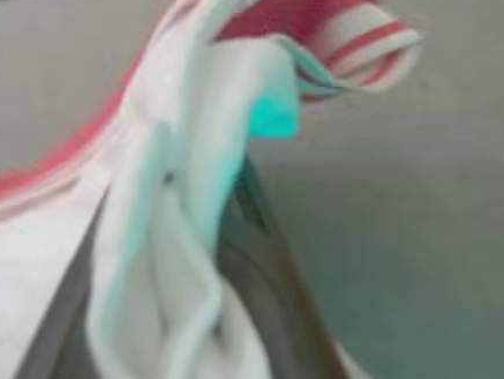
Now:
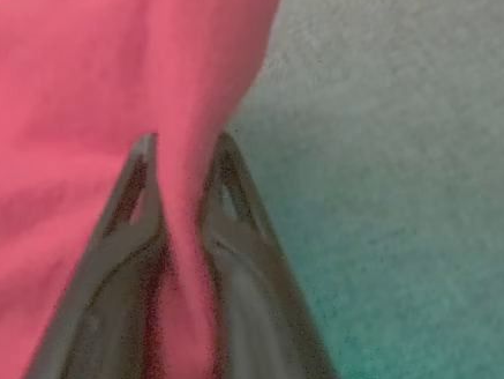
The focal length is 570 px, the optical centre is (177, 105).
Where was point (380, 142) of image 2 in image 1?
out of view
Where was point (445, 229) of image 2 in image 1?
out of view
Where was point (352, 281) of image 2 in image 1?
out of view
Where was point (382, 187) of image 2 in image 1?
out of view
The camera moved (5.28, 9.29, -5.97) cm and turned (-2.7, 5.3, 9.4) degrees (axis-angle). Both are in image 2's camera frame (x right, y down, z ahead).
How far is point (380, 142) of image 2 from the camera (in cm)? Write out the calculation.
Match in image 1: out of view, so can't triangulate
Depth by eye ~ 14.5 cm
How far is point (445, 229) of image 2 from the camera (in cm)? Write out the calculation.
Match in image 1: out of view, so can't triangulate
Depth by eye ~ 12.8 cm
